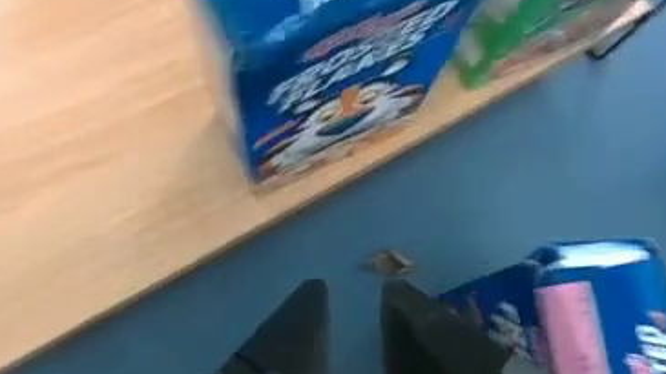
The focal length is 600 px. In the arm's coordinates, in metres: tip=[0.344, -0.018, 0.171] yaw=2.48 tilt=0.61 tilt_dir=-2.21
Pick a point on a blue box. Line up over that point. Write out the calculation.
Blue box: pixel (595, 325)
Where the gripper would land: (341, 344)
Error right in the picture ≈ 0.063 m
Error up in the picture ≈ 0.001 m
Picture right, in the arm's axes = (cos(yaw), sin(yaw)) = (cos(2.48), sin(2.48)) = (-0.789, 0.614)
Picture up, in the arm's axes = (-sin(yaw), cos(yaw)) = (-0.614, -0.789)
Move = error right · picture right + error up · picture up = 0.063 · (-0.789, 0.614) + 0.001 · (-0.614, -0.789) = (-0.050, 0.038) m
Target = tip + move = (0.344, -0.018) + (-0.050, 0.038) = (0.294, 0.020) m
Distance to move = √((-0.050)² + 0.038²) = 0.063 m
Lined up to begin with (within 0.02 m)? 0.063 ≥ 0.02, so no
